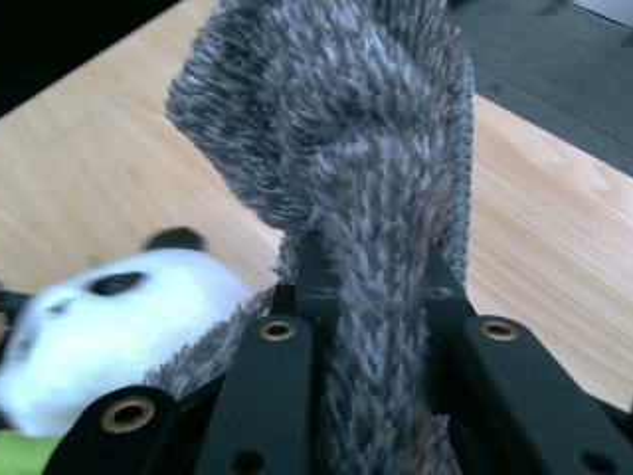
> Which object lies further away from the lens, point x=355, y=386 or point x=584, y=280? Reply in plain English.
Point x=584, y=280 is more distant.
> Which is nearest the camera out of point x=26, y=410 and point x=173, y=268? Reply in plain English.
Point x=26, y=410, it seems.
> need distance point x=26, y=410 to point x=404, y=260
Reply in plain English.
180 mm
